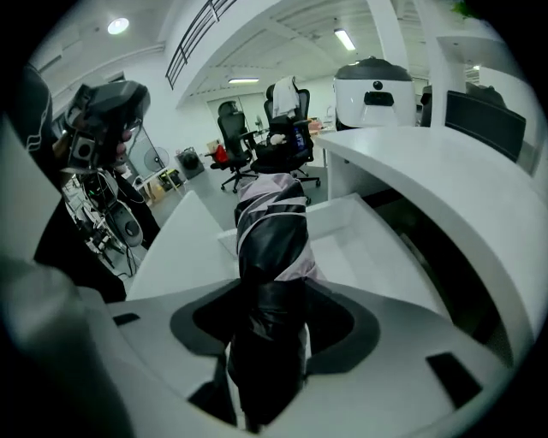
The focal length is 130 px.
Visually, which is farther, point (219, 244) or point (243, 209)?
point (219, 244)

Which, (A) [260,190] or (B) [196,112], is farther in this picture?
(B) [196,112]

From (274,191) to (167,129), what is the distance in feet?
16.475

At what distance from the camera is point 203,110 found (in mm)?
3406

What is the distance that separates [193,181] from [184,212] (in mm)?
3523

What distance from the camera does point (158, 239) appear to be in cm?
12.1

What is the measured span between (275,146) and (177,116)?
173.29 inches

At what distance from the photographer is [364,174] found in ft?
0.709

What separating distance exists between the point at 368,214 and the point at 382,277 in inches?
4.56

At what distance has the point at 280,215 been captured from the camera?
102mm

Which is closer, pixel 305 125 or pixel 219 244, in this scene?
pixel 219 244

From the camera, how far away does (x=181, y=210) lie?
17.2cm

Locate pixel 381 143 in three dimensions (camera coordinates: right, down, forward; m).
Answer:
(0.119, -0.081, 0.107)

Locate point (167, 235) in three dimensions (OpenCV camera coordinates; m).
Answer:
(-0.134, 0.024, 0.135)

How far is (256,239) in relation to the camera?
3.85 inches

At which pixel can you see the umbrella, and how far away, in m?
(272, 236), 0.097 m

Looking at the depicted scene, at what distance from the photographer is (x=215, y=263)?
0.717 feet

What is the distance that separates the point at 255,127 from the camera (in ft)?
15.383
